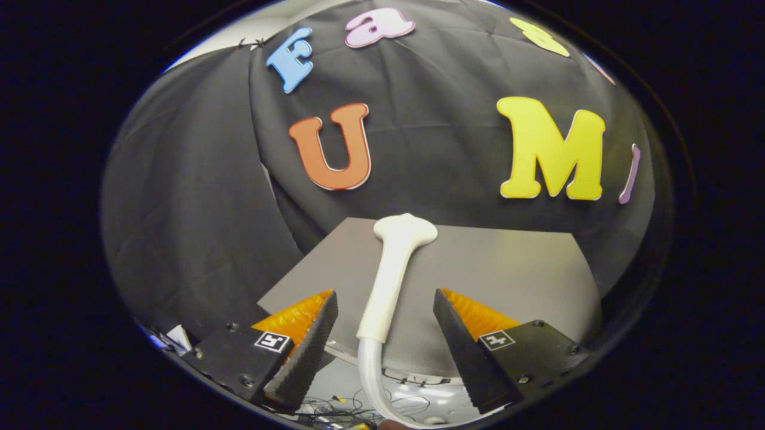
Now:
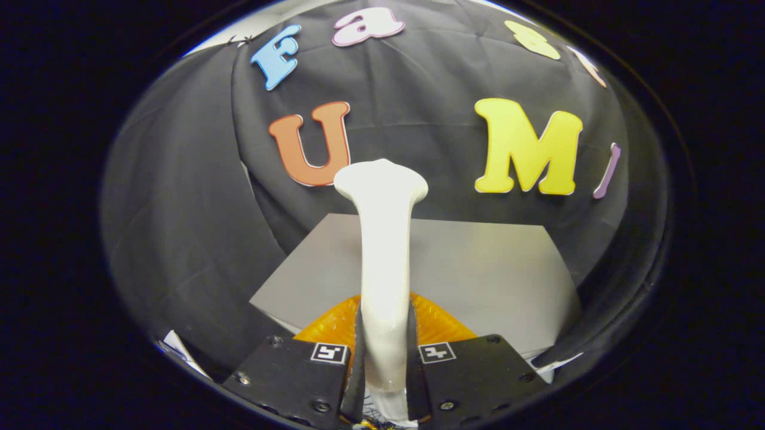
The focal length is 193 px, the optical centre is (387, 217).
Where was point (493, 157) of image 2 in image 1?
[518, 160]
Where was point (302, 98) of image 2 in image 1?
[320, 101]
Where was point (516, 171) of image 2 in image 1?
[542, 174]
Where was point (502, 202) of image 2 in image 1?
[529, 208]
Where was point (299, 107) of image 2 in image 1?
[318, 110]
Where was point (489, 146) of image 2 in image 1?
[514, 147]
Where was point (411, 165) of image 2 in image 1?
[434, 168]
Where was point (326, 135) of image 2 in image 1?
[345, 138]
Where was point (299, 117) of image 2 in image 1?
[318, 119]
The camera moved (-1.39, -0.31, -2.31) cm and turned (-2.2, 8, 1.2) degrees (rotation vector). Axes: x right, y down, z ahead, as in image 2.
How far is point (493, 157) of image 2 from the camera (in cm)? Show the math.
In image 1: (518, 160)
Lens distortion: too large to triangulate
Estimated depth: about 43.2 cm
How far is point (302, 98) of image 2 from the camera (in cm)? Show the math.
In image 1: (320, 101)
Lens distortion: too large to triangulate
Estimated depth: about 41.9 cm
